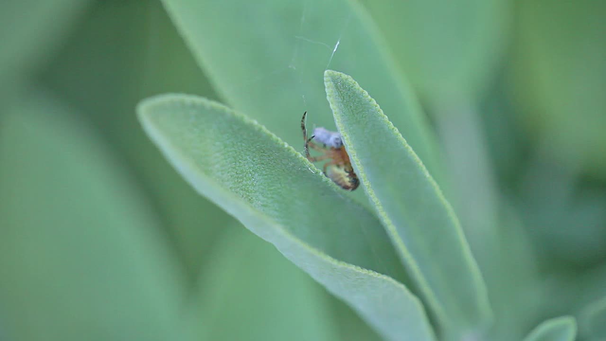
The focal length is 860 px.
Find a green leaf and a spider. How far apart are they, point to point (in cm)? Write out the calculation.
Green leaf: pixel (409, 209), depth ≈ 7.0 cm
Spider: pixel (332, 154), depth ≈ 8.7 cm
Gap across the image ≈ 0.7 cm
Depth gap = 8.7 − 7.0 = 1.7 cm
Straight-line distance = √(gap across the image² + depth gap²) = √(0.7² + 1.7²) = 1.8 cm
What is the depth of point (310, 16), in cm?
7.5
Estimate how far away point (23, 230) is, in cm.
9.4
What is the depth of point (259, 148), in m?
0.06
